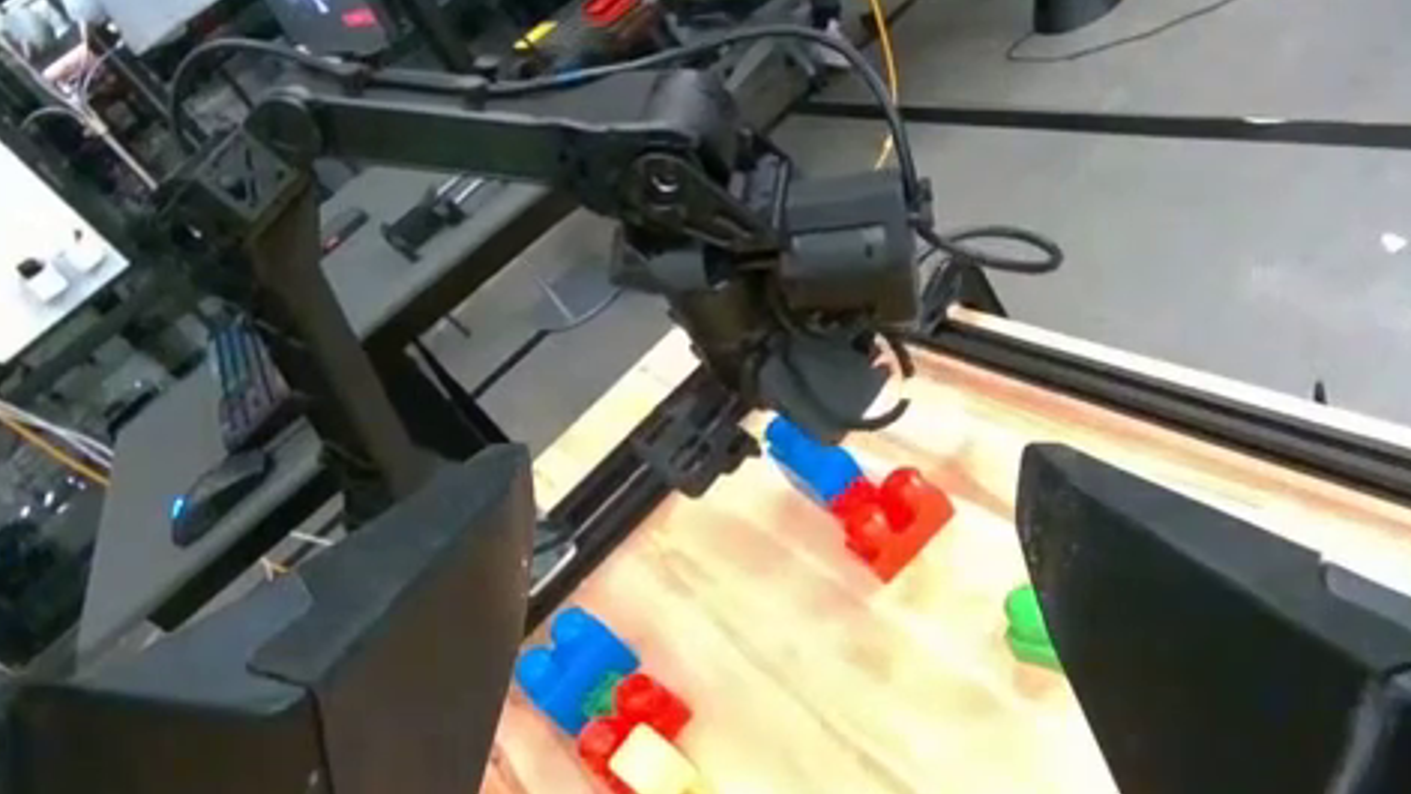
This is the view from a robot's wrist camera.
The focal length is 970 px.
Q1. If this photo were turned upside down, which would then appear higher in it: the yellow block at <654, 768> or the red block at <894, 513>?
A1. the yellow block

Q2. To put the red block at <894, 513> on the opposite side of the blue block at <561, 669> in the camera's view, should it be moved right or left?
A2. left

